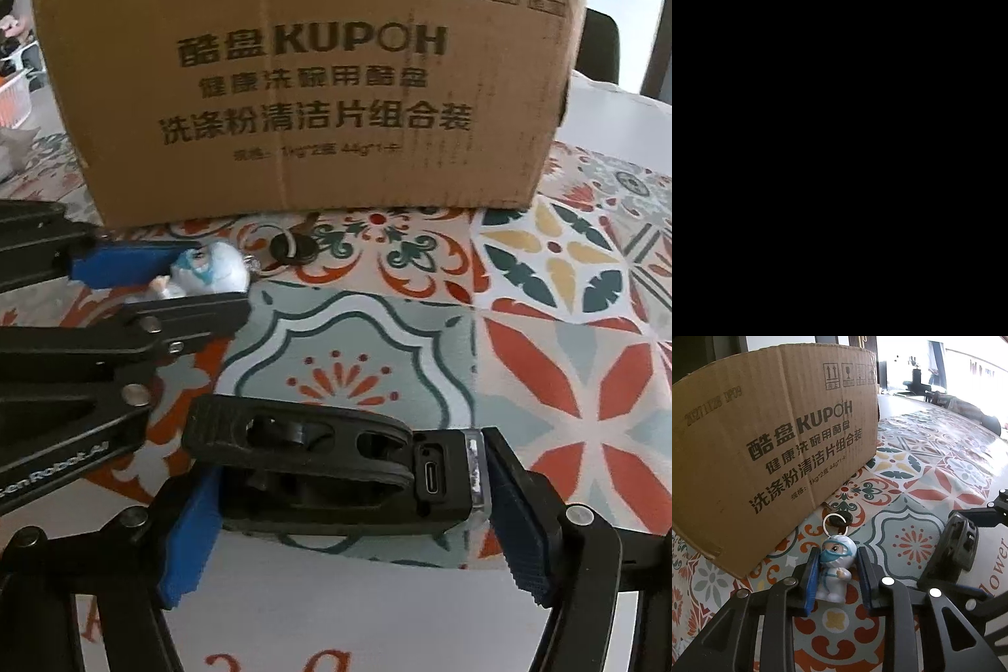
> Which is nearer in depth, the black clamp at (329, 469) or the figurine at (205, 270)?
the black clamp
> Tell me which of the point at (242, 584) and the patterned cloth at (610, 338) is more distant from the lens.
the patterned cloth at (610, 338)
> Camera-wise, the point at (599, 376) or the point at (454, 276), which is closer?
the point at (599, 376)
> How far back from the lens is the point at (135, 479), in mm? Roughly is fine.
120 mm
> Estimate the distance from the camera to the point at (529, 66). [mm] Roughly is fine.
125 mm
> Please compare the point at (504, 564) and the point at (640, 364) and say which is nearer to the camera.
the point at (504, 564)
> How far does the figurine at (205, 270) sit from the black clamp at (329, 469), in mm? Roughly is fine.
91 mm
